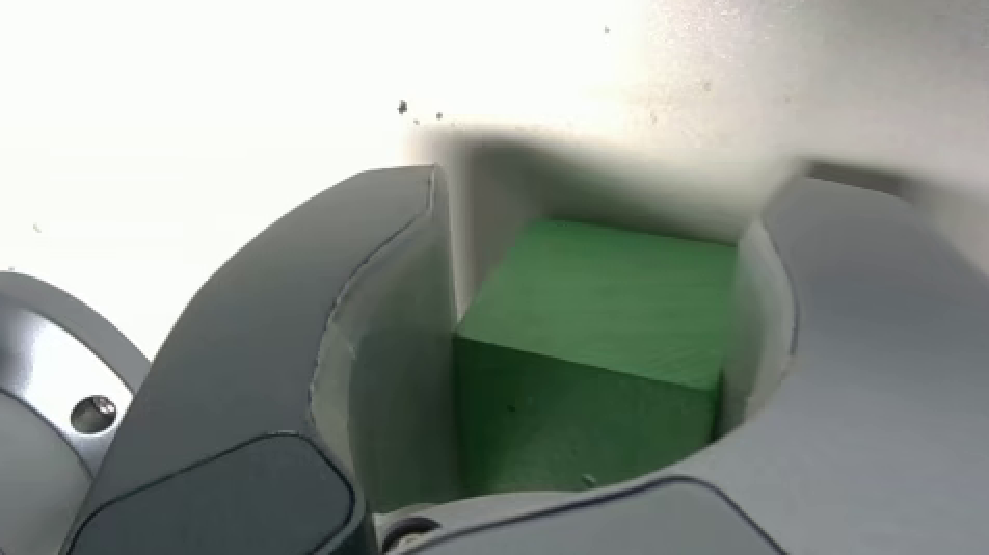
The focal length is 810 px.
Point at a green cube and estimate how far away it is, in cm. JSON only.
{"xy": [589, 341], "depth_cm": 11.8}
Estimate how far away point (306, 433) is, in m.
0.074
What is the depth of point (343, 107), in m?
0.163
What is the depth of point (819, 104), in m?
0.125
